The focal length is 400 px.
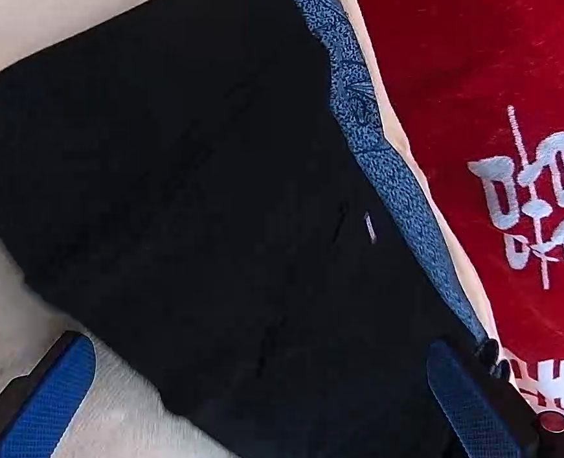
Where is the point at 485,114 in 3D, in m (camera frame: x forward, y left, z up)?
(0.250, -0.146, 0.079)

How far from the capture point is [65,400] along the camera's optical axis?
86mm

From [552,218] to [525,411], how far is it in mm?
279

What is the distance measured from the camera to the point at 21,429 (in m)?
0.062

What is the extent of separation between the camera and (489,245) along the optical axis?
329mm

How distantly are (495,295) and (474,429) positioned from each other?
33.9 cm

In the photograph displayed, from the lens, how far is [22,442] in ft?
0.203

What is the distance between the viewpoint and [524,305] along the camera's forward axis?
37.4 centimetres

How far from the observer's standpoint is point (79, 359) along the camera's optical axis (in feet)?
0.314

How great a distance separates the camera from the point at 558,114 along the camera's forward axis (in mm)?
229

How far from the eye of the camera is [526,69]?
8.48 inches

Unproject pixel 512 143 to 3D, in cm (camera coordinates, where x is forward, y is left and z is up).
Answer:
(25.9, -17.4, 6.2)

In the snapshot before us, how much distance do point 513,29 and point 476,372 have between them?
21.5 centimetres

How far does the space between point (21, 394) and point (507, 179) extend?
0.326m

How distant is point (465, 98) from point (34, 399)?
284 millimetres

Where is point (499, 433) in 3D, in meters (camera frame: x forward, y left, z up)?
(0.073, -0.050, -0.047)

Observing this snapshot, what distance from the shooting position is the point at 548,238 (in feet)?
0.984

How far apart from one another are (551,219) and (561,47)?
0.496 feet
